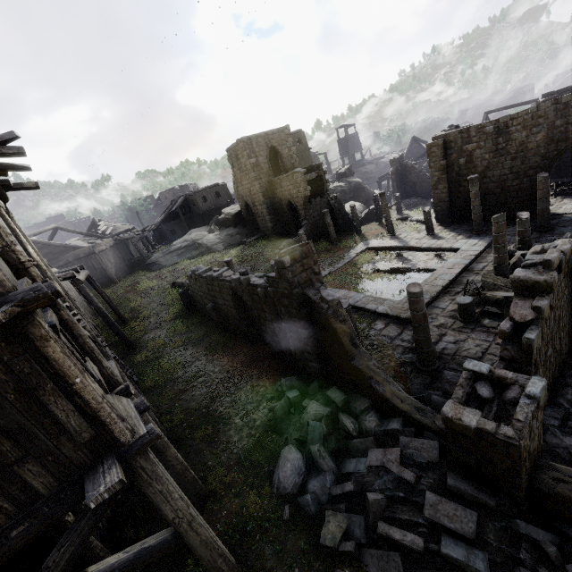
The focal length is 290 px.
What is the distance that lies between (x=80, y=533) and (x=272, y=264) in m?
19.1

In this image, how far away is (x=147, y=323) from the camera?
2100 cm

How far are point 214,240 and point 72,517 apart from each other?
96.4 ft

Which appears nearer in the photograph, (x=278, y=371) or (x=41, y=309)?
(x=41, y=309)

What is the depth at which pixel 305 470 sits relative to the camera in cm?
768

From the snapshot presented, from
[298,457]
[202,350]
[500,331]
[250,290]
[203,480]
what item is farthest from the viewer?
[202,350]

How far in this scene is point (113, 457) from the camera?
14.7 feet

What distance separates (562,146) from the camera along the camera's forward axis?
17.0 m

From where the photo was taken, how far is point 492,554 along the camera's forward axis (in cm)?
532

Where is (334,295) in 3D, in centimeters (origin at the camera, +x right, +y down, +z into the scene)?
(147, 28, 866)

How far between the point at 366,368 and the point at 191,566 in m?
6.36

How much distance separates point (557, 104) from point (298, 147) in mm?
32949

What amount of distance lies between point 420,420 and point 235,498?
5.38 metres

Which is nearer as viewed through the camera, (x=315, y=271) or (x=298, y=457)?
(x=298, y=457)

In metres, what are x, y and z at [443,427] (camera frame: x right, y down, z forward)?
(3.93, 3.53, 7.12)

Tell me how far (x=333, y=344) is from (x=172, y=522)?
5.66 meters

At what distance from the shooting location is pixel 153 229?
4425 cm

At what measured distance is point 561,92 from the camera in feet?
73.6

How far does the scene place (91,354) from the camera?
615cm

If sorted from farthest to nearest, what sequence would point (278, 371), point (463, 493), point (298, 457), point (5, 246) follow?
1. point (278, 371)
2. point (298, 457)
3. point (463, 493)
4. point (5, 246)

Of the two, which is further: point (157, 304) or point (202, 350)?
point (157, 304)

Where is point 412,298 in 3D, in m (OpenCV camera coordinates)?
(4.14, 0.39, 9.35)

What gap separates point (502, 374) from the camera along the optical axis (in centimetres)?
595
